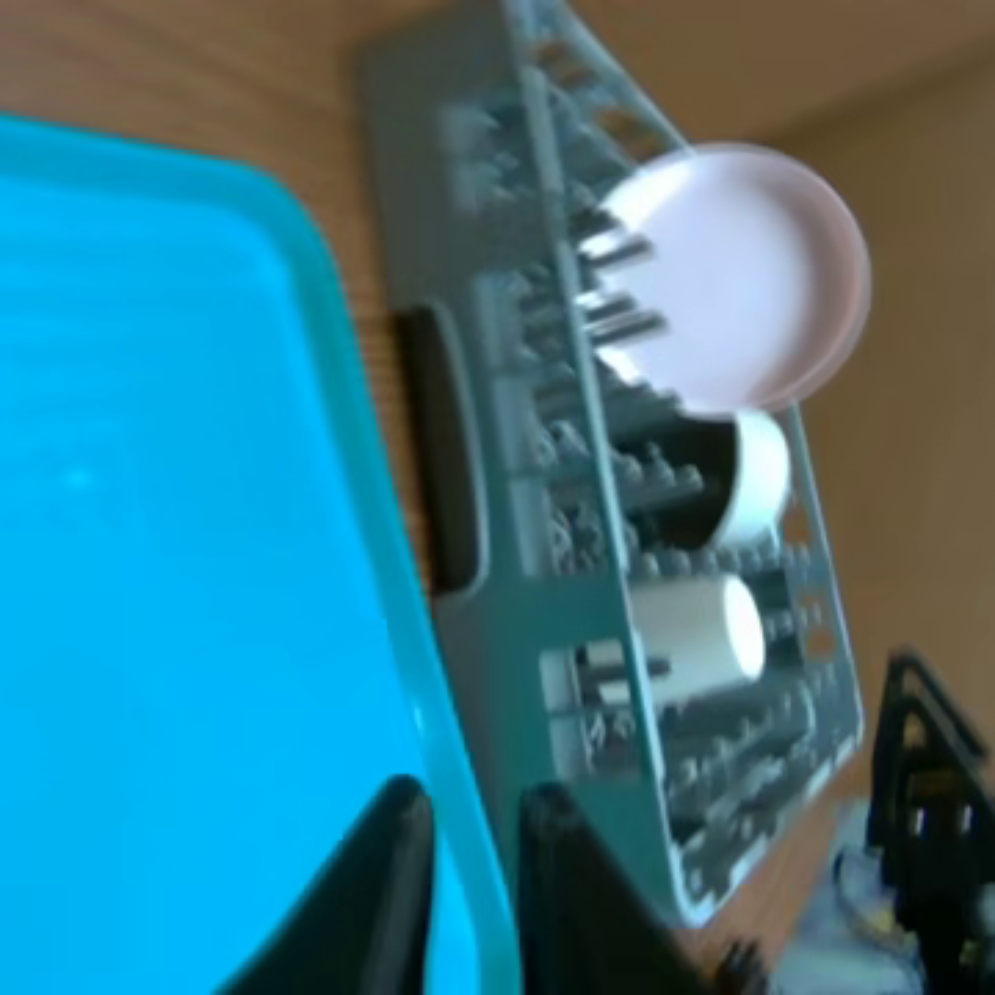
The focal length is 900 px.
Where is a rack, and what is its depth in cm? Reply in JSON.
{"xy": [509, 120], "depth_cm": 45.1}
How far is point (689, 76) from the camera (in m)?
0.849
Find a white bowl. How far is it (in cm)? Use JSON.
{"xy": [747, 277], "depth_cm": 61.1}
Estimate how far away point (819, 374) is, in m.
0.573
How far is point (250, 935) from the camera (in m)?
0.316
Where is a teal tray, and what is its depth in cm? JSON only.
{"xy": [17, 681], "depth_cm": 26.5}
